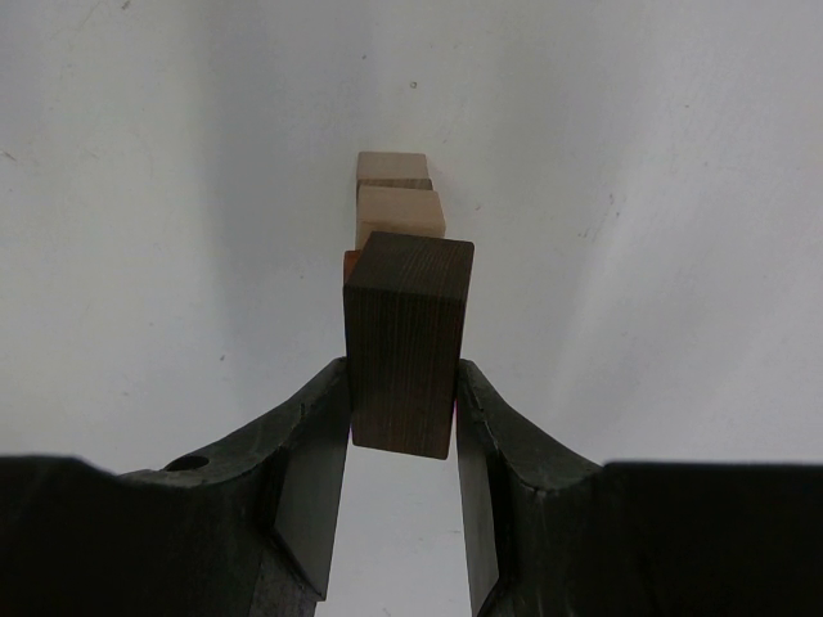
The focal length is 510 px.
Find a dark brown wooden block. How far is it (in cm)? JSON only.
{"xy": [406, 288], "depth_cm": 12.0}
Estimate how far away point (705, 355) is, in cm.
31.4
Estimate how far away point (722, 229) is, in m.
0.262
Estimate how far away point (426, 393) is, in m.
0.137
